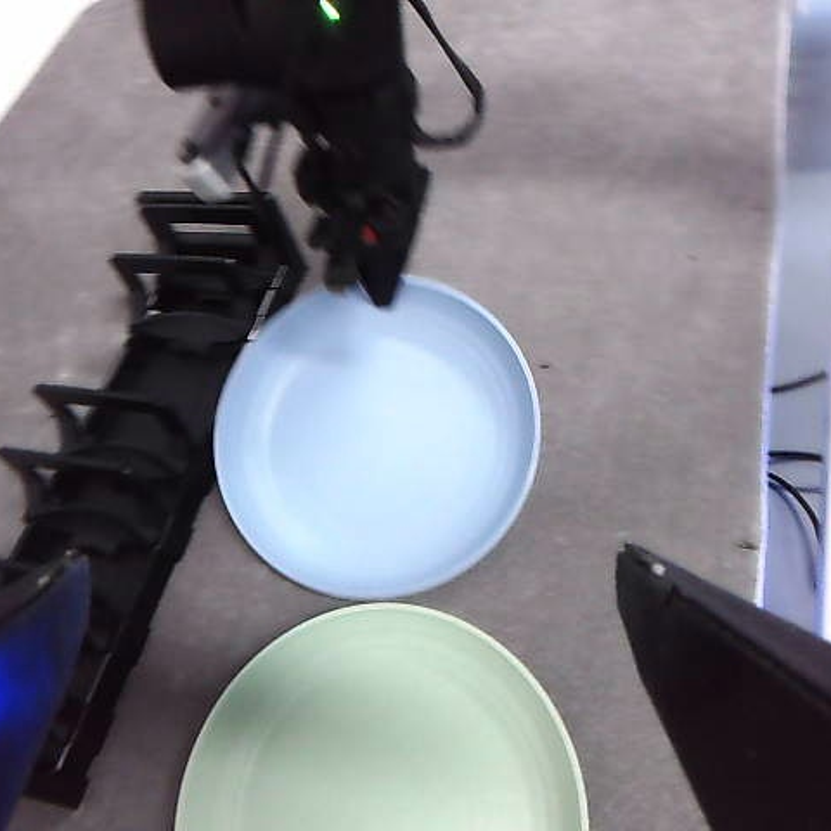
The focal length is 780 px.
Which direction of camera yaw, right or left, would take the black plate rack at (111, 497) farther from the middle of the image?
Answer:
right
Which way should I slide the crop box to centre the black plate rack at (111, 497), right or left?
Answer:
left
